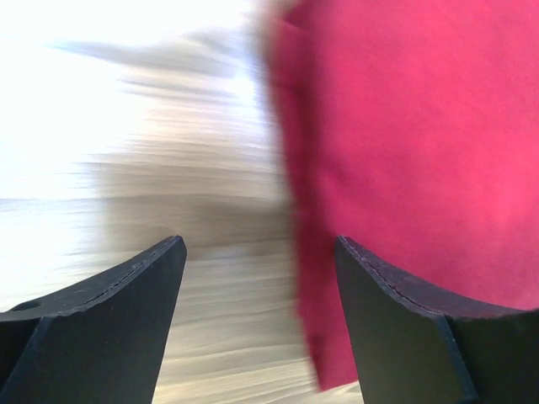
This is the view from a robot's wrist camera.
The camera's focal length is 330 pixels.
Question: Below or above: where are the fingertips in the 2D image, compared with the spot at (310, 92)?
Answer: Below.

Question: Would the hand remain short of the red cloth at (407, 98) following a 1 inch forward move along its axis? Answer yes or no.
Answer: Yes.

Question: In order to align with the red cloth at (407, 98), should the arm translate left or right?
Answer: Right.

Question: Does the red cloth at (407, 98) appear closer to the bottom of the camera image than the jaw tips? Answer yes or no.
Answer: No.

